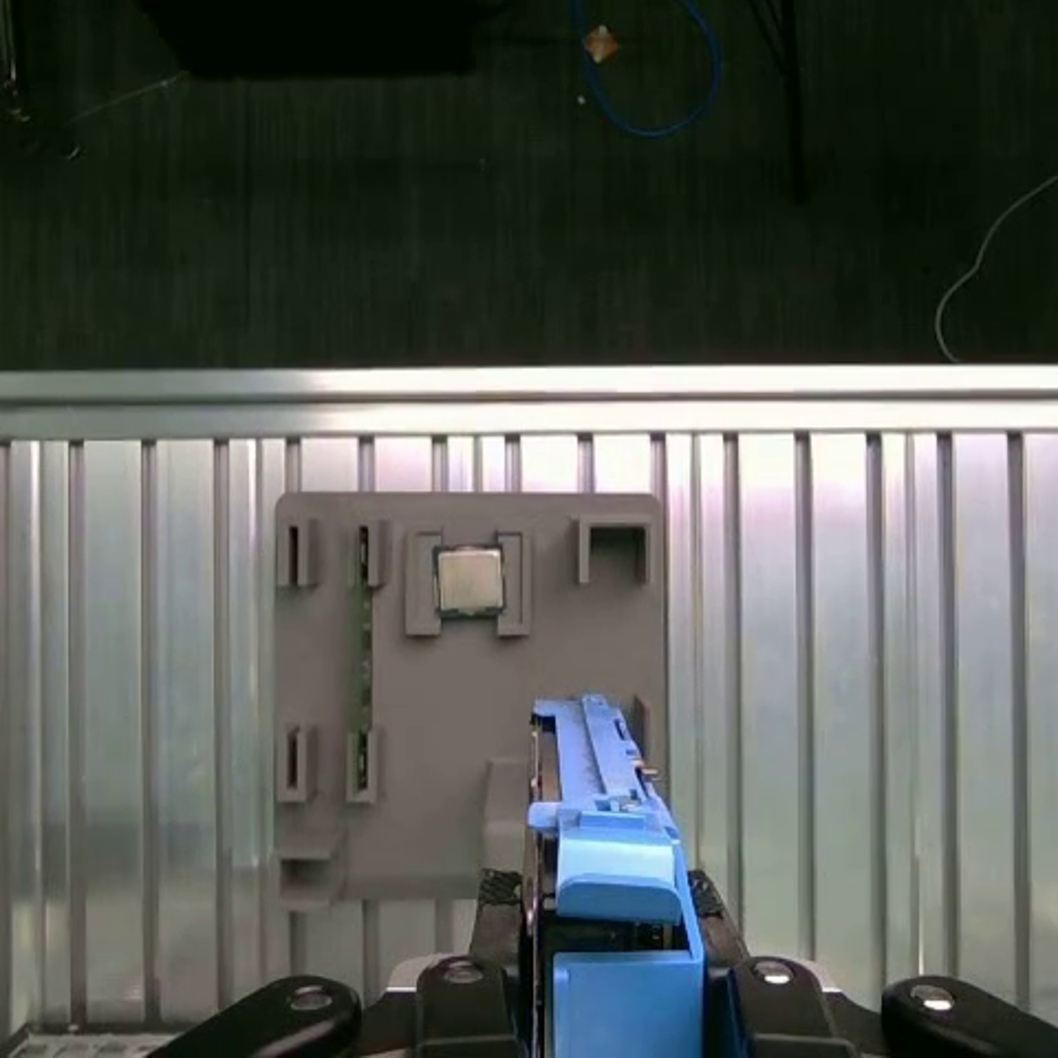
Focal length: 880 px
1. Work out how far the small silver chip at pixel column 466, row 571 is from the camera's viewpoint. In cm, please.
45.4 centimetres
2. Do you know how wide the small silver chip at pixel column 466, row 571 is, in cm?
3.4 centimetres
